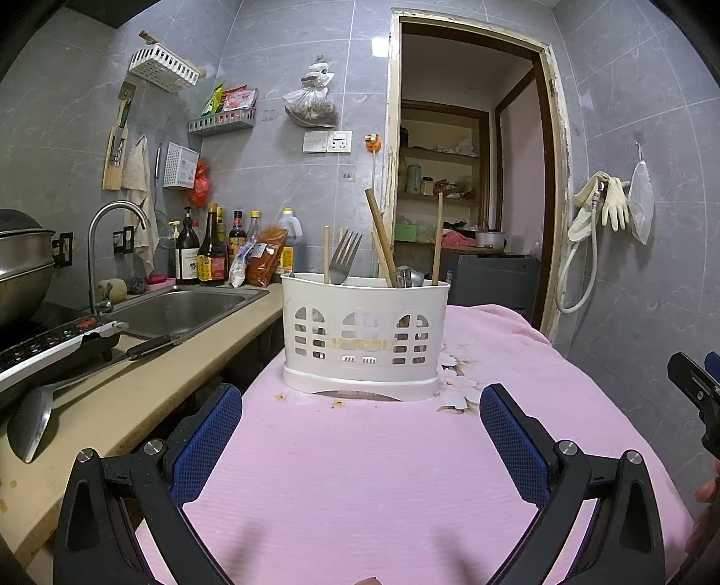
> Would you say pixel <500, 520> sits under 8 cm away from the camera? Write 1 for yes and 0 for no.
0
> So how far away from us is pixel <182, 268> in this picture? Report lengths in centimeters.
About 79.5 cm.
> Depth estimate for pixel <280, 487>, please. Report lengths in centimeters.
16.4 cm.
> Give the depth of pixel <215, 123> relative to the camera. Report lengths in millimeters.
It's 805 mm away.
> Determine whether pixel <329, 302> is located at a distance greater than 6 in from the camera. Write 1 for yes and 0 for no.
1
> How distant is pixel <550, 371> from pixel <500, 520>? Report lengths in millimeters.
About 299 mm.
